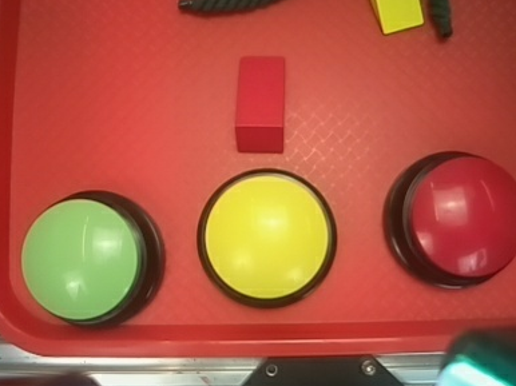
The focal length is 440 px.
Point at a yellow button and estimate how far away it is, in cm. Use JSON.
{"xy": [268, 239], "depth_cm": 25.2}
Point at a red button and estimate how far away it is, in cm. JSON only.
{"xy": [459, 217], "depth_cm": 25.5}
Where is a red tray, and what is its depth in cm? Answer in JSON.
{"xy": [92, 75], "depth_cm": 29.0}
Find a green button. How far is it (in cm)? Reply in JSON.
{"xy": [83, 261], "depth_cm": 25.1}
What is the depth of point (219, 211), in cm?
25.5
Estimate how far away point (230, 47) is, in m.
0.293
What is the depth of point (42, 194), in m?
0.285
